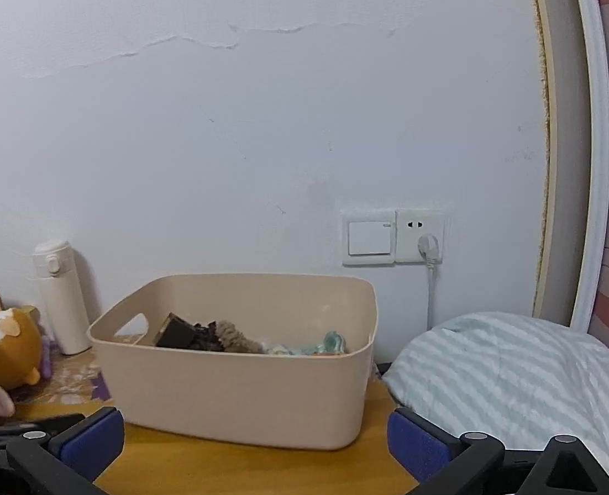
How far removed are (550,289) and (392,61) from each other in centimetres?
49.7

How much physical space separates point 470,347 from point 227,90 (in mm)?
490

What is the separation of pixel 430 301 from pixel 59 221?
0.628 meters

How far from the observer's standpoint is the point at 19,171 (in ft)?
1.777

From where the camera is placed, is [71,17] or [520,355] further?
[71,17]

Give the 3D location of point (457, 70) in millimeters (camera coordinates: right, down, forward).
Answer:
(249, -291, 592)

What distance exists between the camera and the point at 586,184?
2.105 feet

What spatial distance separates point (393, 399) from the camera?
47.8 cm

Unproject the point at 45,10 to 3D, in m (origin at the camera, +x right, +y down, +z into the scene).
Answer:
(-0.386, -0.400, 0.481)

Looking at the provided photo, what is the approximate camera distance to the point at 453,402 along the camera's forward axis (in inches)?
16.85

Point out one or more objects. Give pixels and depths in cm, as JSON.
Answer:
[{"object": "beige container", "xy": [242, 393], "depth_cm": 33.7}, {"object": "wooden desk", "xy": [242, 475], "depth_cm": 33.6}]

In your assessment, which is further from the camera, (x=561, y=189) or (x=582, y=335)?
(x=561, y=189)

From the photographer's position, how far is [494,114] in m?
0.617

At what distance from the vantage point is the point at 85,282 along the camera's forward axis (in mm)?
604

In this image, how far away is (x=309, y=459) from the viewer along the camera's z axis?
1.170ft

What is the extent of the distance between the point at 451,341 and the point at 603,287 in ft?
0.986

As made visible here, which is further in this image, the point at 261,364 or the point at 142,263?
the point at 142,263

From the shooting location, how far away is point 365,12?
0.554m
